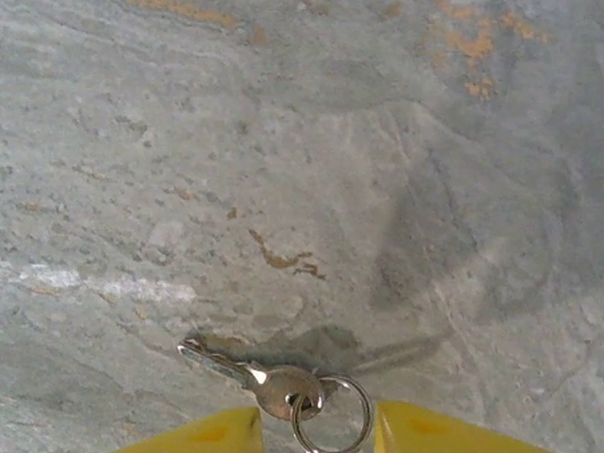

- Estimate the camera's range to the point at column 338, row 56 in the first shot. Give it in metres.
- About 0.086 meters
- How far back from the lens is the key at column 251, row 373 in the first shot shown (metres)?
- About 0.104 meters
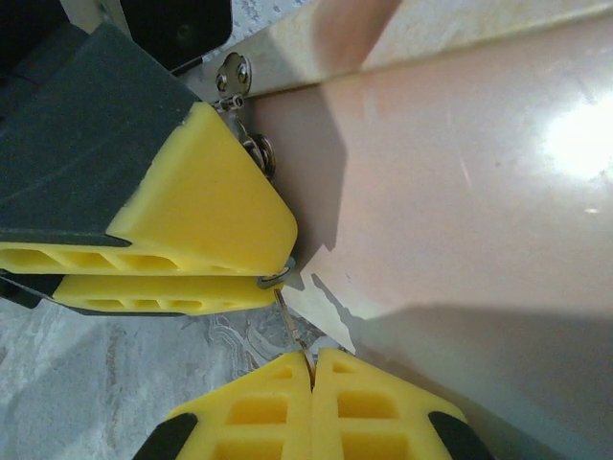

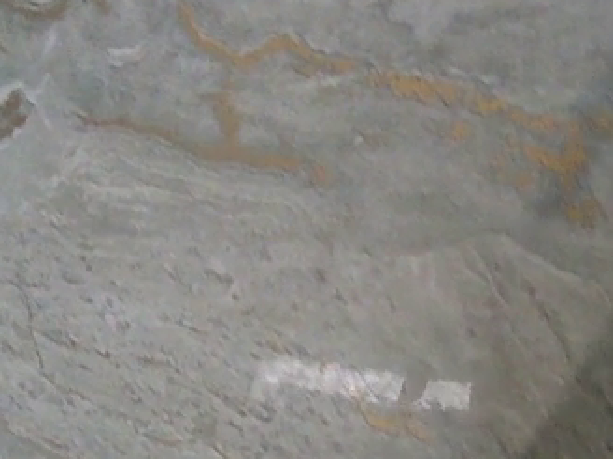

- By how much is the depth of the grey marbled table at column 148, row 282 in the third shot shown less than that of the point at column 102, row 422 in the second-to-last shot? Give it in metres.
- 0.141 meters
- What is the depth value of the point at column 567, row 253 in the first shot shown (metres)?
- About 0.093 meters
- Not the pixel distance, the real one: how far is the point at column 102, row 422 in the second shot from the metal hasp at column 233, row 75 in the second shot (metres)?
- About 0.283 meters
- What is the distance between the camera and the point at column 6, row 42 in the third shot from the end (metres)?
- About 0.088 meters
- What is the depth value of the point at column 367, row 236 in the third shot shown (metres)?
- About 0.106 meters
